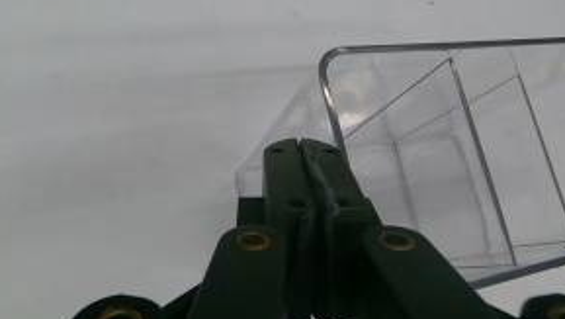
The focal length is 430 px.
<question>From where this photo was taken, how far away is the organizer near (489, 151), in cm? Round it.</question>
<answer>24 cm.</answer>
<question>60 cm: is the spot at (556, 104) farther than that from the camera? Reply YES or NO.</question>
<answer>NO.</answer>
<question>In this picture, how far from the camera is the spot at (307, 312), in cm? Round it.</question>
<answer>9 cm.</answer>
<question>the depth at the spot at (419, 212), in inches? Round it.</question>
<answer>9 in.</answer>
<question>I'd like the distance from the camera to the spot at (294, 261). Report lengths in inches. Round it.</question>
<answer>3 in.</answer>
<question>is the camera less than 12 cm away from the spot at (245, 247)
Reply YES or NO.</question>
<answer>YES.</answer>
